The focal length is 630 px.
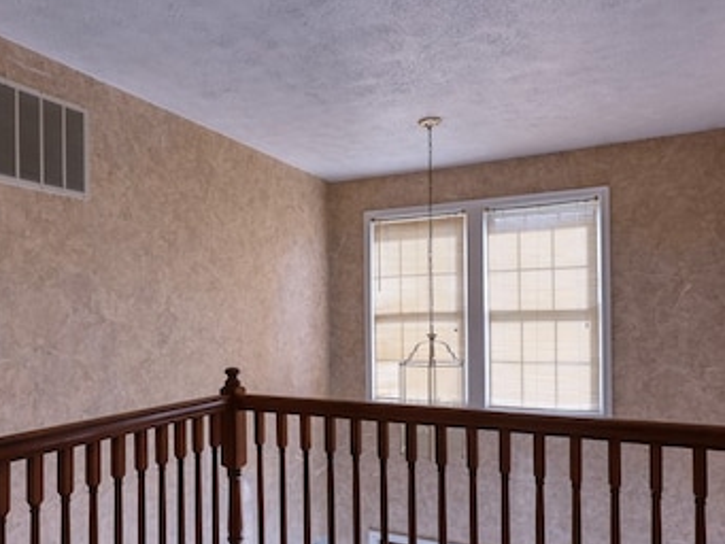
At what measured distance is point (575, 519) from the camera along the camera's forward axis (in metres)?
2.03

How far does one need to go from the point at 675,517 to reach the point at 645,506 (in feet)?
0.64

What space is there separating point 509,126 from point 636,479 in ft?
8.78

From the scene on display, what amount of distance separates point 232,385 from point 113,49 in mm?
1686

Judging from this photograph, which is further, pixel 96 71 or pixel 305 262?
pixel 305 262

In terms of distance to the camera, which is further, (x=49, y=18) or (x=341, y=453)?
(x=341, y=453)

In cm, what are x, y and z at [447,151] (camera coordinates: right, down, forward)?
(60, -87, 492)

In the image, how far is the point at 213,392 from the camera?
159 inches

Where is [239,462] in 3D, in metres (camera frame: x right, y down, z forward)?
(-0.50, 0.76, 2.41)

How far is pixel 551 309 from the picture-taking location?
5.09 metres

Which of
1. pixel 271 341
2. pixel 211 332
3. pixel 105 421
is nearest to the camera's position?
pixel 105 421

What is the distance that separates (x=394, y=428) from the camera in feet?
18.2

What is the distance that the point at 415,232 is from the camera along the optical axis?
5530 mm

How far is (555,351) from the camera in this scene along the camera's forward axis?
5.04 m

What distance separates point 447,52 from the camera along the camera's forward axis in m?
3.14

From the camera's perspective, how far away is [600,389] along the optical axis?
16.0 feet

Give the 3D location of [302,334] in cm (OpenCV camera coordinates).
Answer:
(-52, 55, 528)

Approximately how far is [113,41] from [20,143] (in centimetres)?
63

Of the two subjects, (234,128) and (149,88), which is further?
(234,128)

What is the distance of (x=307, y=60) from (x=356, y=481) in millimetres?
2027

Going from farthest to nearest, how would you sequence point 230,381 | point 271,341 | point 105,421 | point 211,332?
point 271,341 > point 211,332 > point 230,381 > point 105,421

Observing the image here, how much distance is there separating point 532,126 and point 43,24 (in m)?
2.98

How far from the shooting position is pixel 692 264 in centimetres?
469
